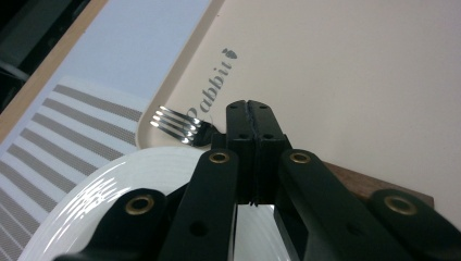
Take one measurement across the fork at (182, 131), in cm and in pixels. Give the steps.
Actual size ≈ 2.3 cm
Edges: (180, 140), (188, 117)
Apparent size = √((188 − 180)² + (140 − 117)²) = 24 px
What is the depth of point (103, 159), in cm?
23.1
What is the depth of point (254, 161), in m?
0.087
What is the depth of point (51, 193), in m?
0.234
